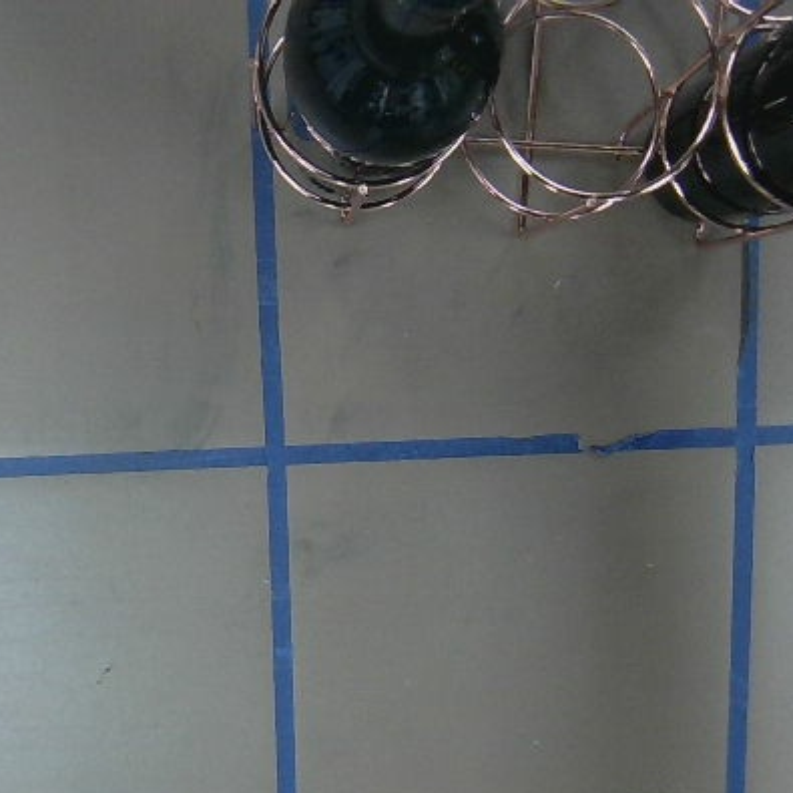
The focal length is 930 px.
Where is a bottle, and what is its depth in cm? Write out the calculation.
Position in the image: (388, 79)
Edges: (286, 83), (494, 83)
Size in pixels = 494 - 286 = 208 px
Real size: about 6.7 cm
Distance = focal length * real size / size in pixels = 930 * 6.7 / 208 = 30.0 cm
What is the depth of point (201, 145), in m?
0.456
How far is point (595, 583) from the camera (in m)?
0.480
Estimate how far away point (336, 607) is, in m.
0.484
